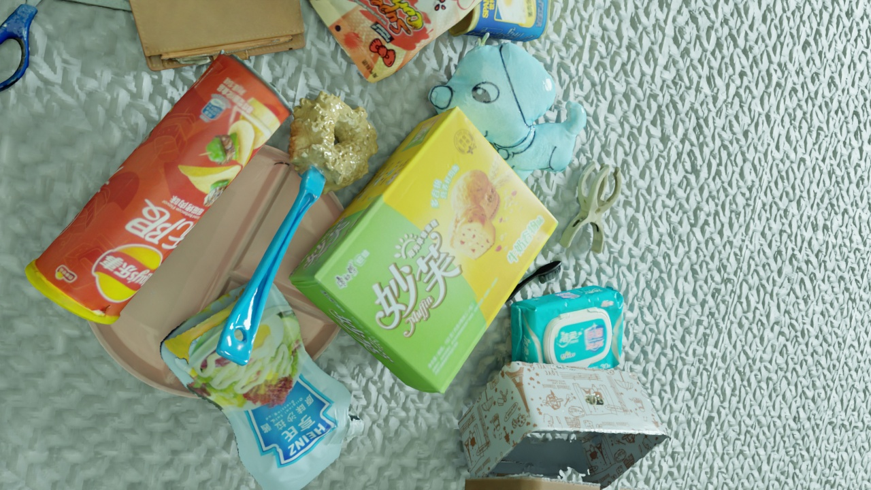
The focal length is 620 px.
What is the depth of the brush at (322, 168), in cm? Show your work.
Edge pixels: (335, 95), (245, 365)
Real size across the line of sight ≈ 23.0 cm
Size in the image = sqrt((335 - 245)^2 + (365 - 95)^2) = 285 px
Distance from the camera = focal length * real size / size in the image = 620 * 23.0 / 285 = 50.0 cm
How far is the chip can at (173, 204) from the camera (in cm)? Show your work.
Edge pixels: (263, 80), (60, 306)
Real size across the line of sight ≈ 23.0 cm
Size in the image = sqrt((263 - 60)^2 + (306 - 80)^2) = 304 px
Distance from the camera = focal length * real size / size in the image = 620 * 23.0 / 304 = 46.9 cm
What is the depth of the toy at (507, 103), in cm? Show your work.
Edge pixels: (457, 64), (572, 156)
Real size across the line of sight ≈ 14.5 cm
Size in the image = sqrt((572 - 457)^2 + (156 - 64)^2) = 147 px
Distance from the camera = focal length * real size / size in the image = 620 * 14.5 / 147 = 61.2 cm
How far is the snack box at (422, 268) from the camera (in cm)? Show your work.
Edge pixels: (507, 163), (357, 342)
Real size across the line of sight ≈ 21.3 cm
Size in the image = sqrt((507 - 357)^2 + (342 - 163)^2) = 234 px
Distance from the camera = focal length * real size / size in the image = 620 * 21.3 / 234 = 56.4 cm
